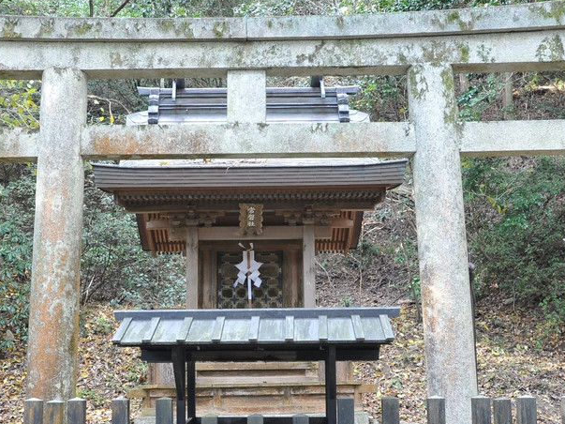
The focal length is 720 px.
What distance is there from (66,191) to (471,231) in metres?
13.4

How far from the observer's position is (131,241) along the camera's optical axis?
54.6ft

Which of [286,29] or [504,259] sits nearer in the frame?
[286,29]

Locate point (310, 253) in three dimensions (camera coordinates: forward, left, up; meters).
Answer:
(10.71, -0.41, -0.62)

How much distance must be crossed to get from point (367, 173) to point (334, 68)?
113 inches

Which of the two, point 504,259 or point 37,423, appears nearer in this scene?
point 37,423

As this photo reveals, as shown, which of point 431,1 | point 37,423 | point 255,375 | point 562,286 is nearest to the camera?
point 37,423

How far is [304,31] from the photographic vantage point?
644 cm

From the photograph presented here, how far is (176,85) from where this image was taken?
36.6ft

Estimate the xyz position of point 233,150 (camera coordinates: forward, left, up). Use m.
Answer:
(6.42, 0.43, 0.54)

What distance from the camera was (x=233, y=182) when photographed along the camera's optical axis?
30.6ft

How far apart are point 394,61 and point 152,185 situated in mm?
3917

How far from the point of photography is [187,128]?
641 centimetres

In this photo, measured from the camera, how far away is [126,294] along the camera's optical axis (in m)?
16.5

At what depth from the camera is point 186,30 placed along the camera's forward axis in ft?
21.1

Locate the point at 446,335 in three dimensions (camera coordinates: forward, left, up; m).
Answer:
(5.84, -1.32, -1.00)

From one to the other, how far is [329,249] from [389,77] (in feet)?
20.3

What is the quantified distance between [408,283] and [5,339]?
10153 millimetres

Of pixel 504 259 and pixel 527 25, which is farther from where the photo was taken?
pixel 504 259

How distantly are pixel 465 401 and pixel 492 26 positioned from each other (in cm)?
322

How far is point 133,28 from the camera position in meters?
6.39

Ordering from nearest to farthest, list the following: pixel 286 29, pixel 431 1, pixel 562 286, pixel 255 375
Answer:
pixel 286 29
pixel 255 375
pixel 431 1
pixel 562 286

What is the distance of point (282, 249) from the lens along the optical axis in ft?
36.3
